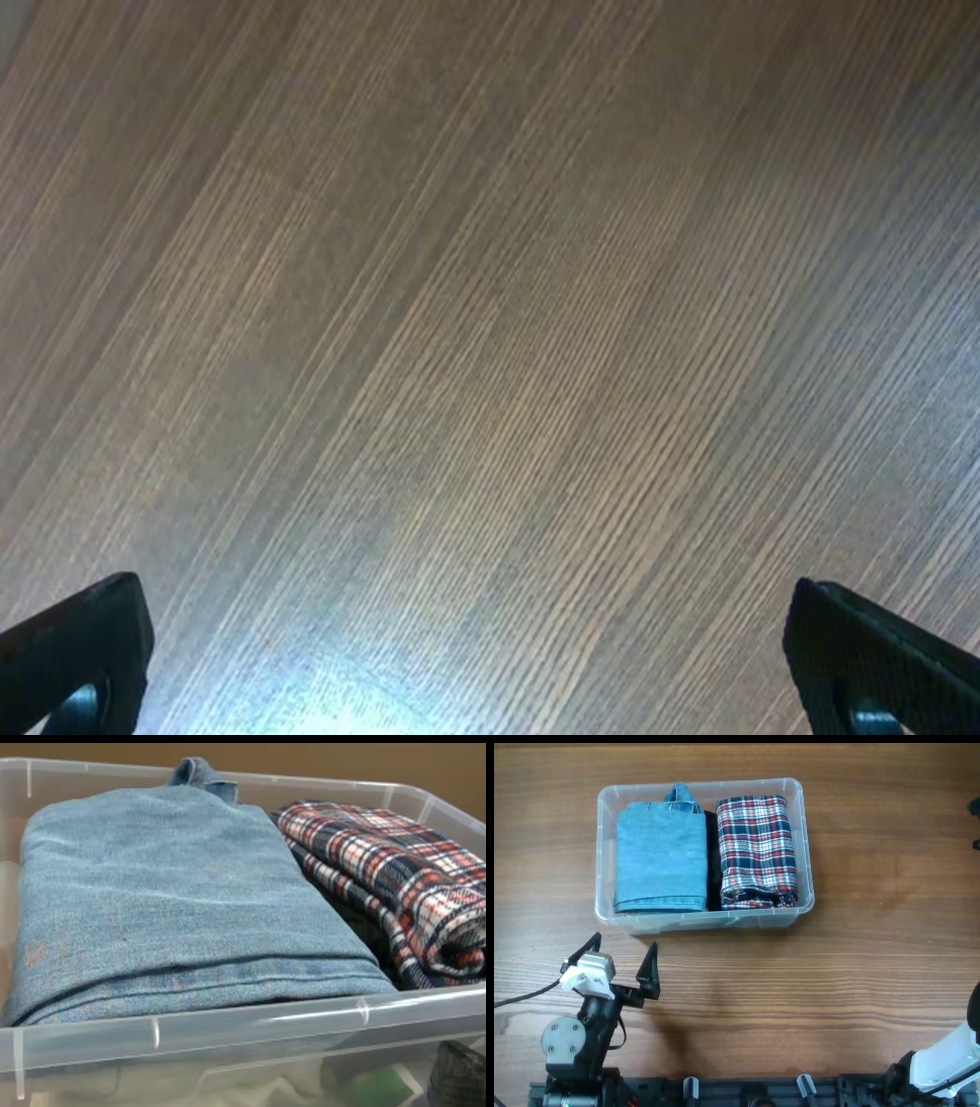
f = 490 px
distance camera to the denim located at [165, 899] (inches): 9.8
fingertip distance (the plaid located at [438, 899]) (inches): 8.0
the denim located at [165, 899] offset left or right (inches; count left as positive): 0.6
